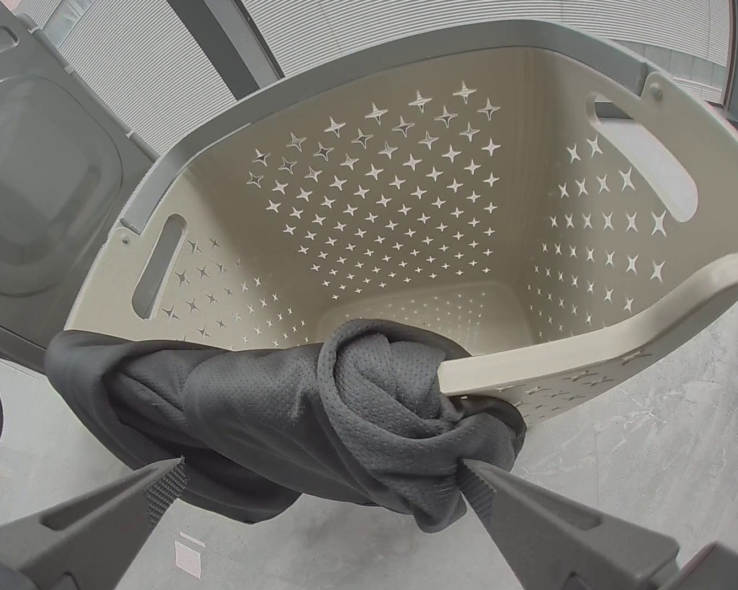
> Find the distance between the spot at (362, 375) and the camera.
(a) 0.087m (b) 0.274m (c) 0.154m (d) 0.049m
a
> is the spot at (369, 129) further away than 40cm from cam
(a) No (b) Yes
a
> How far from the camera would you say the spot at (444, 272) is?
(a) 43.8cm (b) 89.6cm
a
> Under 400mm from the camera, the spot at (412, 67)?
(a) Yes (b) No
a
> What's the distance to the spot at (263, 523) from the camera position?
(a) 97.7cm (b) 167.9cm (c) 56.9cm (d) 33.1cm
d
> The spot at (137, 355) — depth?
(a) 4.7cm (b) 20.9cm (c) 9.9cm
c
